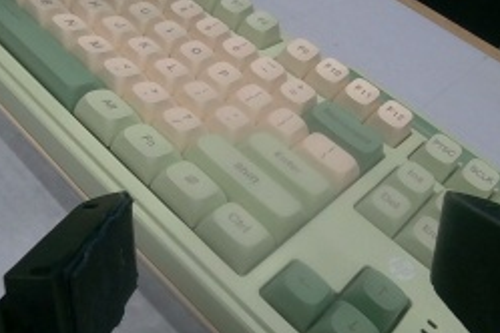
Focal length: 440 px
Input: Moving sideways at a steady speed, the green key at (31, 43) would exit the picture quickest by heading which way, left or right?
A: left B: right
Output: A
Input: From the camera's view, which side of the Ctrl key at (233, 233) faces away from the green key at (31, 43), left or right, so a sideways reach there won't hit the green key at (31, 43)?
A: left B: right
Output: B
